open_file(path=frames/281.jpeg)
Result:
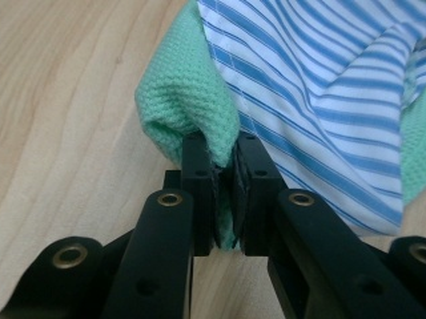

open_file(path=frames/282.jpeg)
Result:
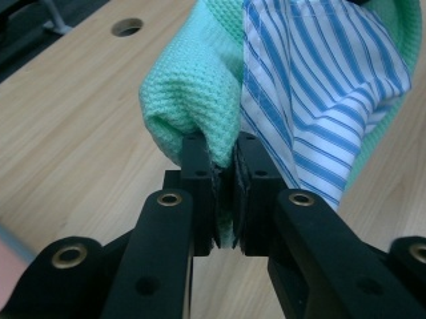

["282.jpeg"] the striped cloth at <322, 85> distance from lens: 14 centimetres
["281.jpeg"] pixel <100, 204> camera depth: 12 centimetres
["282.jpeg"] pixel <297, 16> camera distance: 13 centimetres
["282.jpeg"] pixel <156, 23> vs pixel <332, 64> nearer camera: pixel <332, 64>
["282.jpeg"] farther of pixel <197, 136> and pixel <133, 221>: pixel <133, 221>
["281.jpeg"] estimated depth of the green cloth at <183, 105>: 10 centimetres
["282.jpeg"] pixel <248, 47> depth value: 11 centimetres
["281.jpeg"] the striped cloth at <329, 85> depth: 13 centimetres
